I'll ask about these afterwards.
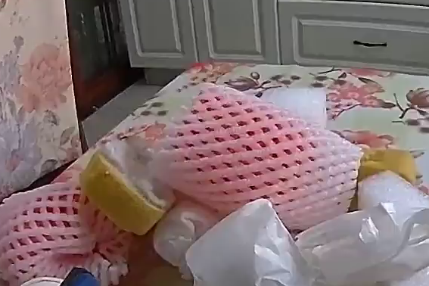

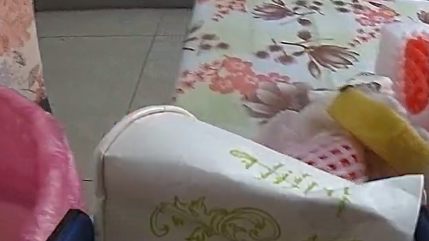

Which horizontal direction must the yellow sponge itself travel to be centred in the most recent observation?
left
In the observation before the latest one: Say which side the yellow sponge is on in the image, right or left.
left
